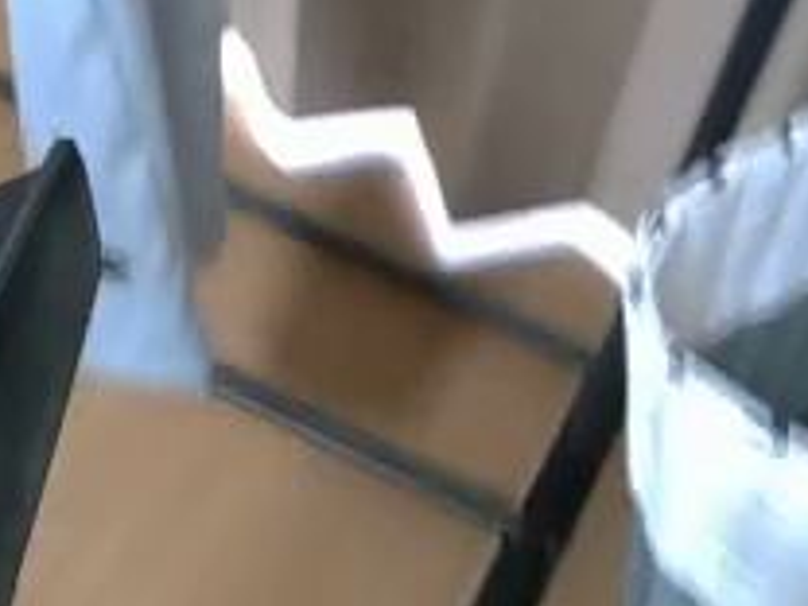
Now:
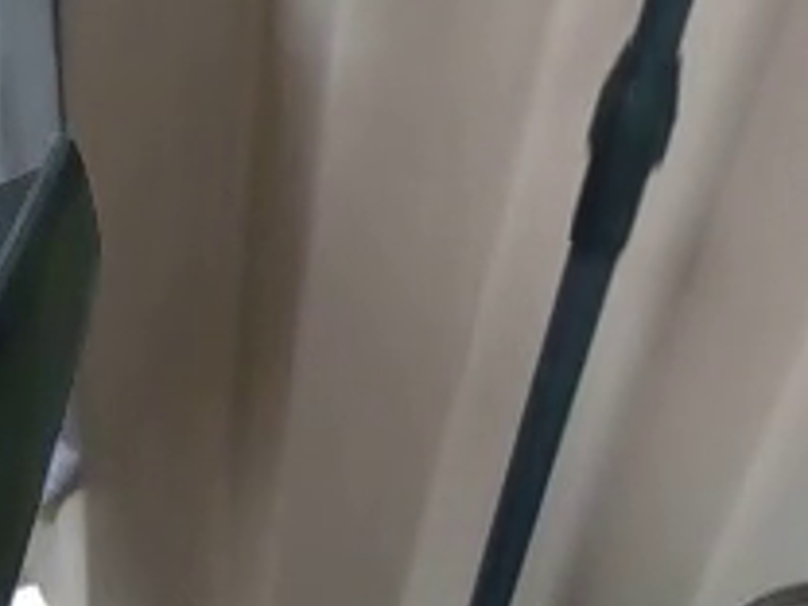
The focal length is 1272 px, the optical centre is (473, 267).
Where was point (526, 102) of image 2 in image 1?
out of view
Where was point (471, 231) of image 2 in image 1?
out of view
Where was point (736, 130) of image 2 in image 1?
out of view
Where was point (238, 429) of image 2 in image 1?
out of view
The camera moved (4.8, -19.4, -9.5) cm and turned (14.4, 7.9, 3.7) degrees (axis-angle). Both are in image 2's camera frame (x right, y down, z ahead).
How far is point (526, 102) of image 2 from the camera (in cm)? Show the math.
Match in image 1: out of view, so can't triangulate
Estimated depth ≈ 73.5 cm
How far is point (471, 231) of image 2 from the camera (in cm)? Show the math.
Match in image 1: out of view, so can't triangulate
Estimated depth ≈ 79.5 cm
